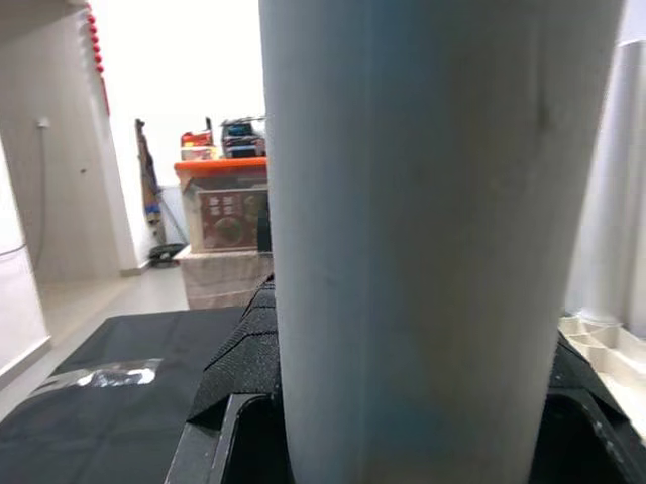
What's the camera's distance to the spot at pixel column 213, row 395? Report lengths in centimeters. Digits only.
6.0
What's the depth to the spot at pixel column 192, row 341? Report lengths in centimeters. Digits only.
61.9
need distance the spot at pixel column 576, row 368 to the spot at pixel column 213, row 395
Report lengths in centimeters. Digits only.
6.0
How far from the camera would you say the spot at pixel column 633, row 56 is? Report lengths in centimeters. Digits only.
46.7
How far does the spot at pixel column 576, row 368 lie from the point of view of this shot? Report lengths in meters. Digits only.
0.068
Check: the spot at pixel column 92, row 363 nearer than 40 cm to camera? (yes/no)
No.
